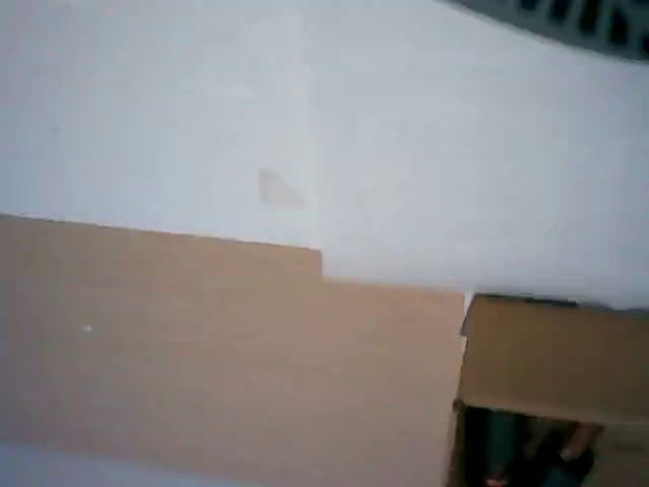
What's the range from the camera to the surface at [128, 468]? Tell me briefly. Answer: Depth: 22.6 centimetres.
